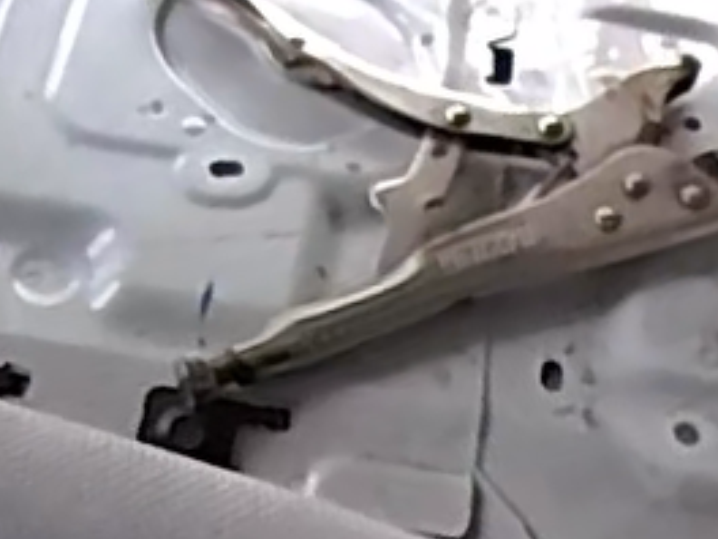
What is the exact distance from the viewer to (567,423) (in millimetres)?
483

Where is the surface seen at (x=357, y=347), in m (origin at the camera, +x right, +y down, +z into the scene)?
(-0.001, 0.023, 0.476)

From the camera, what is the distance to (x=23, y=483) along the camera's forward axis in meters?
0.18

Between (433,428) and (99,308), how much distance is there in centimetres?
10.8

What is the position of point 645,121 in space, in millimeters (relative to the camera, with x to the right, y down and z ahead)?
(94, -49, 530)

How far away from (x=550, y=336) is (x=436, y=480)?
6.4 cm

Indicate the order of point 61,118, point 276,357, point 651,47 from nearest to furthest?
point 276,357, point 61,118, point 651,47

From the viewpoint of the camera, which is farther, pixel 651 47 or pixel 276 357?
pixel 651 47

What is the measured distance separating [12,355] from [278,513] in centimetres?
30.3

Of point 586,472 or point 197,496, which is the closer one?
point 197,496

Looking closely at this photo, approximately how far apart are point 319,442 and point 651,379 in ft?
0.34

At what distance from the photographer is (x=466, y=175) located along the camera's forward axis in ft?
1.73

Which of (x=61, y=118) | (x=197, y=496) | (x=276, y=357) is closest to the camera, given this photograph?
(x=197, y=496)

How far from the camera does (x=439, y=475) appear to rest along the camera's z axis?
1.545ft

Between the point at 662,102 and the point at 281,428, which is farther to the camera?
the point at 662,102

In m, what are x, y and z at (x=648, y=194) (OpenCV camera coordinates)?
(0.091, -0.023, 0.508)

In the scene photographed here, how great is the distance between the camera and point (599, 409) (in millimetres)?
485

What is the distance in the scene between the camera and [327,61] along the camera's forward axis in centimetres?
53.2

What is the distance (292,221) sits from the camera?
0.51 m

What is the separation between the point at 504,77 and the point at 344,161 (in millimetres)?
81

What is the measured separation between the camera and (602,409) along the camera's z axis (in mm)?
485

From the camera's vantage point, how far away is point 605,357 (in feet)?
1.62

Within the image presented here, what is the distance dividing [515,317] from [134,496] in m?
0.33
